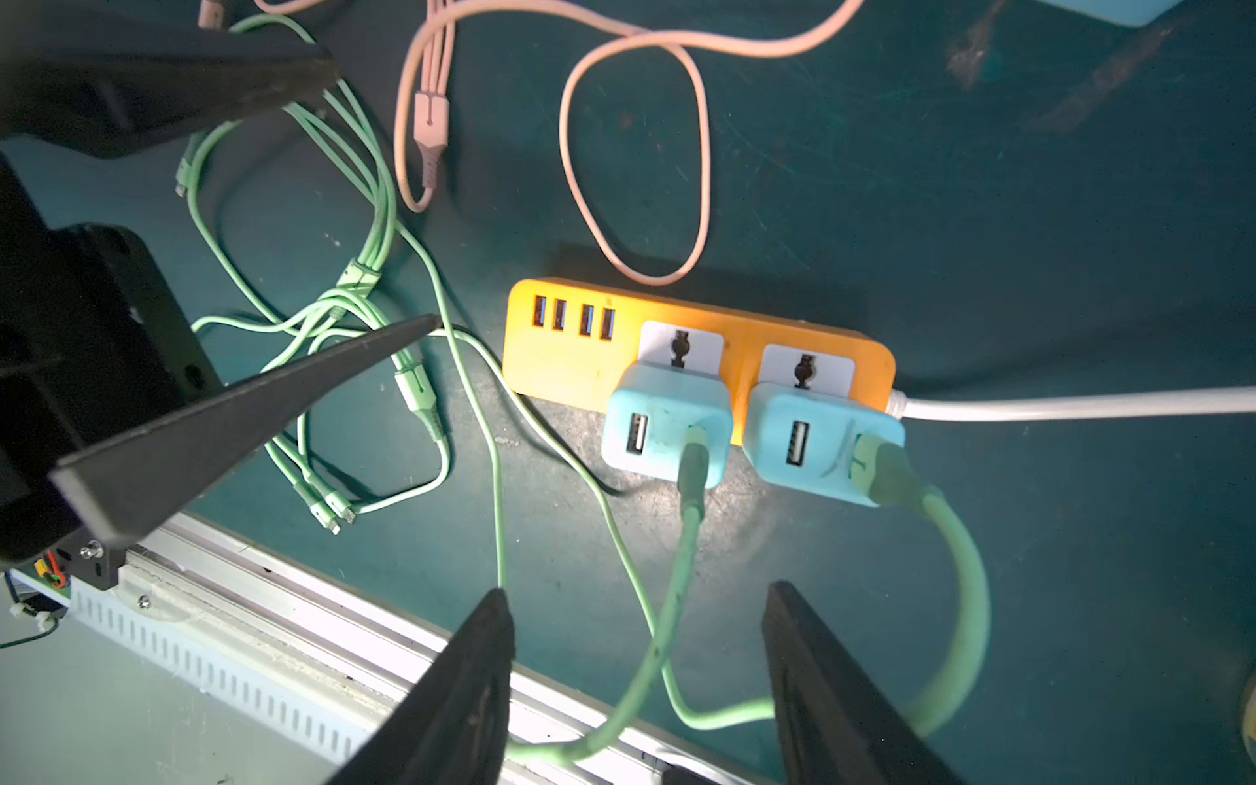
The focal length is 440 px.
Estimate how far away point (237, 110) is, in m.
0.110
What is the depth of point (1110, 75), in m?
0.163
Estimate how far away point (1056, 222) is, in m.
0.174
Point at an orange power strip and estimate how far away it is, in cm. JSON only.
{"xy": [573, 325], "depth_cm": 18.3}
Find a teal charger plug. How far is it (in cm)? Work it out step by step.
Pixel: (664, 401)
Opposite edges: (607, 411), (730, 435)
Size in pixels = sqrt((730 - 607)**2 + (435 - 411)**2) = 125 px
Real size ~ 4.0 cm
Distance = focal length * real size / size in pixels = 440 * 4.0 / 125 = 14.1 cm
